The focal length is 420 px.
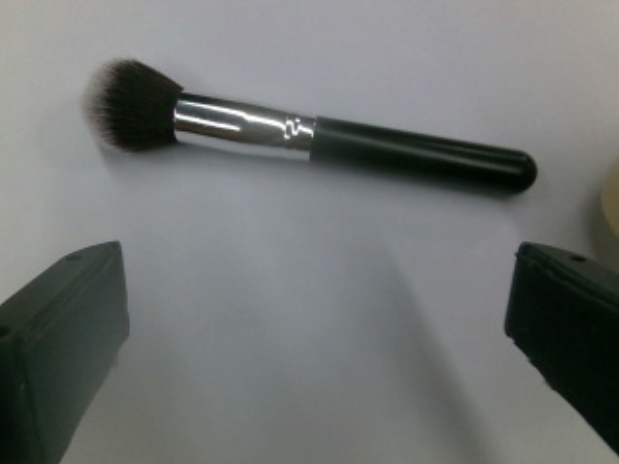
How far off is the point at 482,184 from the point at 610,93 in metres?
0.066

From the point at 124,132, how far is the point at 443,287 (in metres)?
0.127

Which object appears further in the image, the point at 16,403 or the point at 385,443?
the point at 385,443

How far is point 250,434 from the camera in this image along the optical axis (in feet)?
0.478

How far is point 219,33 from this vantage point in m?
0.173

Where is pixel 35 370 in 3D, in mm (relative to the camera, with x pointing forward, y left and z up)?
(56, 39, -20)

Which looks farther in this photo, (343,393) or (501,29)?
(501,29)

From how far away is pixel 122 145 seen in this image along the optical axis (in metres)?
0.149

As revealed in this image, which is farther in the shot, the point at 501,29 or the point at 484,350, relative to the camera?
the point at 501,29

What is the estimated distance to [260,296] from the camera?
15.4 cm

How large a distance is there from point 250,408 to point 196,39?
5.82 inches

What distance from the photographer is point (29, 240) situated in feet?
0.518

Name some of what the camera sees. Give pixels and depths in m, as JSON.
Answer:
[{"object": "brush", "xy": [304, 132], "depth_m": 0.149}]

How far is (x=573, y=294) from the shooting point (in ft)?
0.255

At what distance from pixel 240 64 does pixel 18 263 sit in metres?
0.119

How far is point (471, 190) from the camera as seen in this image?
160mm

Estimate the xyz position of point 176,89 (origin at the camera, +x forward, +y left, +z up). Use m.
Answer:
(0.148, 0.048, 0.051)

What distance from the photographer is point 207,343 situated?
15.1cm
